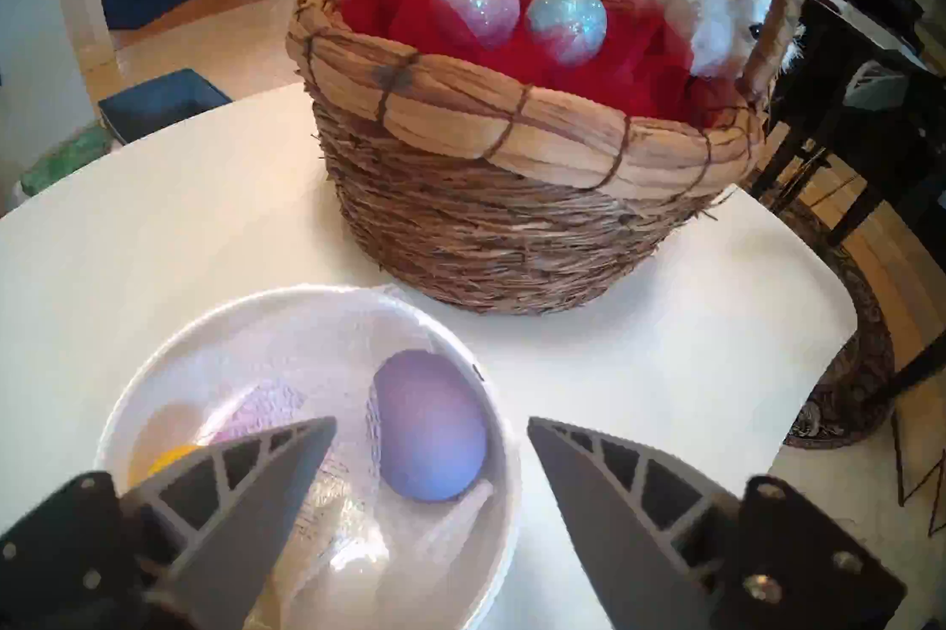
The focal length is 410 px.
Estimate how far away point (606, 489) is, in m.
0.079
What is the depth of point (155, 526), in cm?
6.4
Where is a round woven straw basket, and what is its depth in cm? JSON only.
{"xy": [506, 171], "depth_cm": 14.0}
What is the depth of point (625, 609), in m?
0.068
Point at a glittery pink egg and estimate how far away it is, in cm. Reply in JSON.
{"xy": [474, 3], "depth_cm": 15.7}
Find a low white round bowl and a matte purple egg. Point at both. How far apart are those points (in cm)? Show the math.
Low white round bowl: pixel (501, 452), depth ≈ 14.0 cm
Matte purple egg: pixel (430, 427), depth ≈ 14.3 cm
Offset in the image plane ≈ 2.6 cm
Depth offset = 14.3 - 14.0 = 0.3 cm
Distance = √(offset in the image plane² + depth offset²) = √(2.6² + 0.3²) = 2.6 cm
